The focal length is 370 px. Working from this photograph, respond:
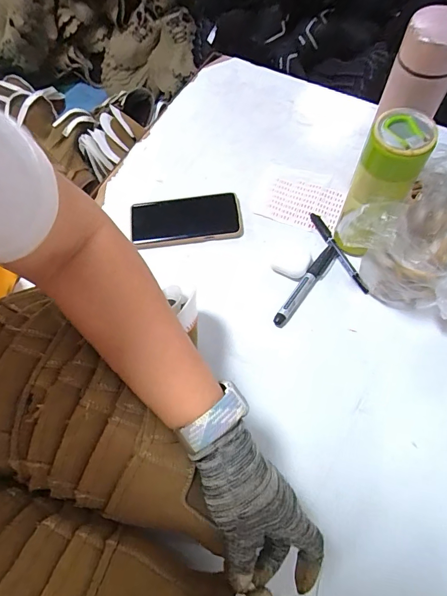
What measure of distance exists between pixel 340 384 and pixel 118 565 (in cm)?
30.3

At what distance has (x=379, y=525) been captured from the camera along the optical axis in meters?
0.395

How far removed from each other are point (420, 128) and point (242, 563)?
437 millimetres

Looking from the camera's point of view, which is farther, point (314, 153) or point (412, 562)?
point (314, 153)

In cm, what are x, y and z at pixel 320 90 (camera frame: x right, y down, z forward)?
(17.5, -37.4, 69.1)

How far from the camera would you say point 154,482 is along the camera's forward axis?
0.304 meters

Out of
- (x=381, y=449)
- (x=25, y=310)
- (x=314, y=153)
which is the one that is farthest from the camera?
(x=314, y=153)

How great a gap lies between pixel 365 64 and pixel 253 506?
1.280 m

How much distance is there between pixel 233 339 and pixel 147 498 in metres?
0.226

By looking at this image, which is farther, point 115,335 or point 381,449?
point 381,449

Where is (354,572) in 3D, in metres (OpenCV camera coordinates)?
(0.138, 0.288, 0.376)

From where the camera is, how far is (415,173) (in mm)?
385

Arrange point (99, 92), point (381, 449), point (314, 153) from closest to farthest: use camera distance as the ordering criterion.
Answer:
point (381, 449), point (314, 153), point (99, 92)

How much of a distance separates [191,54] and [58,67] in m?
0.727

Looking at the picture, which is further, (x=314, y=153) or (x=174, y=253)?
(x=314, y=153)

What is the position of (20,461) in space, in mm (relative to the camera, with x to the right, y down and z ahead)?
(-175, 142, 317)

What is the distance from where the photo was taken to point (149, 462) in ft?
0.979

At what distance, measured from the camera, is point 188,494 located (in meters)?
0.310

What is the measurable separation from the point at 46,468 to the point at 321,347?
33.2 centimetres

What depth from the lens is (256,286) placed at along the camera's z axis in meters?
0.518

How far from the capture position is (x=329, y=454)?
16.86 inches

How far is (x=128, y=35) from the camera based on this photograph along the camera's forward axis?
1.917m

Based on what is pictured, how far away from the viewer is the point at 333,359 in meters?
0.471
